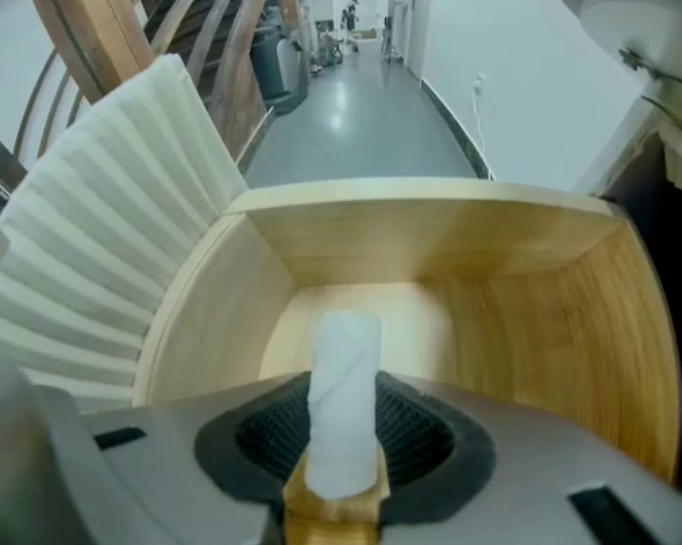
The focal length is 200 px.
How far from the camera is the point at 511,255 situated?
0.12 m

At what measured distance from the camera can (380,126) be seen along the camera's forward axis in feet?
4.02

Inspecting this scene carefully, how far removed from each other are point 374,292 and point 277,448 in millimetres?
132

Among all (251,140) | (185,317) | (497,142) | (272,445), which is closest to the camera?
(272,445)

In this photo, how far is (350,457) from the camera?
3.23 inches

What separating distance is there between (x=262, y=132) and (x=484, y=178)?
138.4cm

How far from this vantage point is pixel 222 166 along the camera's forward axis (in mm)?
89

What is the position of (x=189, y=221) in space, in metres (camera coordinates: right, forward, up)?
(-0.073, 0.085, 0.025)

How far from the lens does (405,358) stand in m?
0.14

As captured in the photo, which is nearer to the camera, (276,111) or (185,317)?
(185,317)

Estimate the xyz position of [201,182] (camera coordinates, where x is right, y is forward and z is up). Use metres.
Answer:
(-0.067, 0.083, 0.043)

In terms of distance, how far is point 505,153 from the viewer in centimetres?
68.5

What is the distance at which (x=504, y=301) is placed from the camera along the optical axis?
0.15m

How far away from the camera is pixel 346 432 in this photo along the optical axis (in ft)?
0.27

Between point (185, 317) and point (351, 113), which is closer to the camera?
point (185, 317)

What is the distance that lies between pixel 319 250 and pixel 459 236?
0.09 m

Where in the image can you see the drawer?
[550, 337]

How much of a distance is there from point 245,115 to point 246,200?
1.32 metres
